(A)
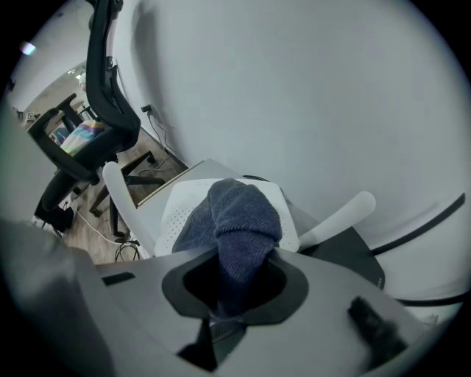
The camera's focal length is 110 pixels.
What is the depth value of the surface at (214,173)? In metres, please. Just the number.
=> 0.246
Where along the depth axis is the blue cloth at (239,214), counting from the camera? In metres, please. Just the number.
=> 0.084
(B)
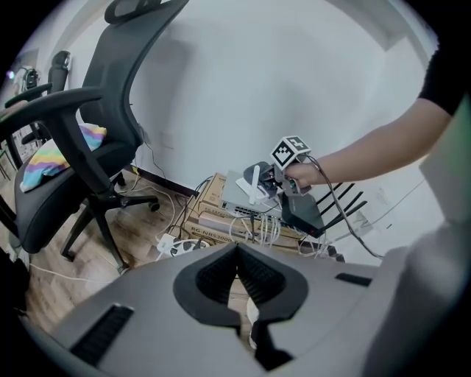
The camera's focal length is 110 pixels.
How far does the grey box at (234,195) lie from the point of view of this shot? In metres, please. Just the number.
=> 0.391
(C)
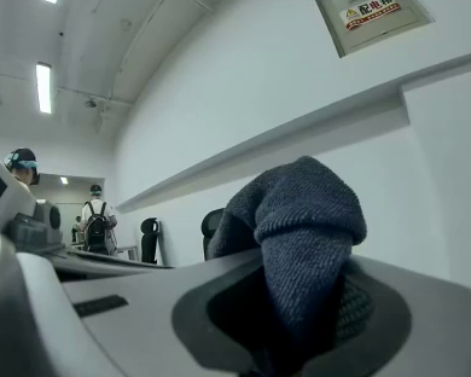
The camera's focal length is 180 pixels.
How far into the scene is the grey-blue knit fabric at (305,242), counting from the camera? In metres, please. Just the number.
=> 0.072
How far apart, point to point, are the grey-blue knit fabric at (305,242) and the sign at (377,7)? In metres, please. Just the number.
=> 1.104
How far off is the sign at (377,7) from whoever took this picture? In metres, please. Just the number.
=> 0.420
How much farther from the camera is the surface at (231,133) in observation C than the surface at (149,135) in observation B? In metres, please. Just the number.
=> 0.542
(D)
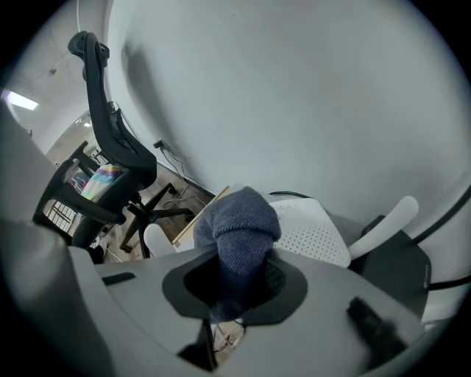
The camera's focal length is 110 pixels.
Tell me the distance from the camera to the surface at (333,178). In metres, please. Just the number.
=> 0.162
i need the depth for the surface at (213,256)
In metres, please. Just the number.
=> 0.074
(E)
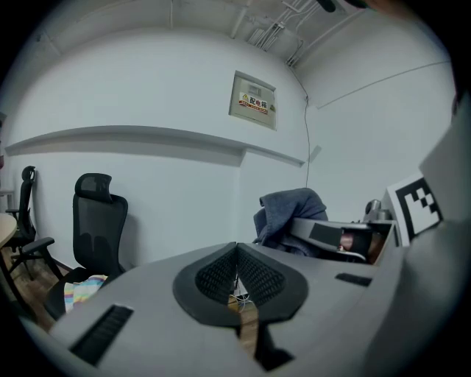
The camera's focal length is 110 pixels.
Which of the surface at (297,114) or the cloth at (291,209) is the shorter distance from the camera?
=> cloth at (291,209)
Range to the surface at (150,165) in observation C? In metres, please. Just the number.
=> 2.120
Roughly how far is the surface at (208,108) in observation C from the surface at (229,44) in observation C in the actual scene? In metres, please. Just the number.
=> 0.519
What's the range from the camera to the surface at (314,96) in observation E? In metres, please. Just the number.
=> 0.978
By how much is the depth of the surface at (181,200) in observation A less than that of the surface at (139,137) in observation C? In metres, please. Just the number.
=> 2.421
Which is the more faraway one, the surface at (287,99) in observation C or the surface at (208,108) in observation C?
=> surface at (208,108) in observation C
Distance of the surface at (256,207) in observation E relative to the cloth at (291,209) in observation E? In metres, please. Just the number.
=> 0.794
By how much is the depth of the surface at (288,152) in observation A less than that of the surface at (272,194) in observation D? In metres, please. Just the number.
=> 0.113
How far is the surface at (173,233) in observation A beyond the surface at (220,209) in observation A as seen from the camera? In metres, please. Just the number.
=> 0.026
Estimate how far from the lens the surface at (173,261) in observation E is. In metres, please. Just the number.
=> 0.065
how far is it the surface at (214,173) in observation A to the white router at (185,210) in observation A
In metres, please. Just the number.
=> 0.125
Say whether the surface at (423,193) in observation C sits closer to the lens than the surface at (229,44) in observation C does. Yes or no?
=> Yes
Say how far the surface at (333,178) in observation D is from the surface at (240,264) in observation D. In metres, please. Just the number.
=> 0.208
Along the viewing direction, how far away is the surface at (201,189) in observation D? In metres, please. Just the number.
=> 0.770
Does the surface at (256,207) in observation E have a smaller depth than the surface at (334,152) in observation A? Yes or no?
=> No
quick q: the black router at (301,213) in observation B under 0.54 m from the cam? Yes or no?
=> Yes
